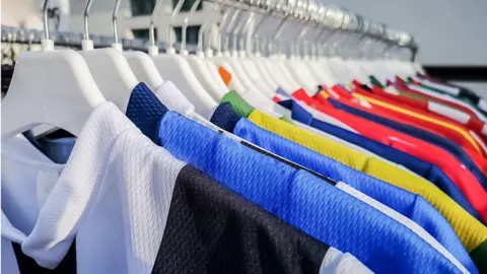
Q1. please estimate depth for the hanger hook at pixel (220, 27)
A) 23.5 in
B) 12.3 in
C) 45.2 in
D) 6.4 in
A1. C

